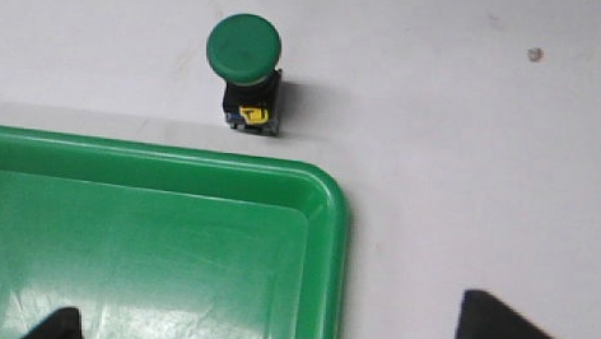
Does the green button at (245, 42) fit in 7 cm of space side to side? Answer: Yes.
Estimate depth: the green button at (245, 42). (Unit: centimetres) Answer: 31.6 cm.
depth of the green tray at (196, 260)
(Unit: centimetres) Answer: The depth is 35.8 cm.
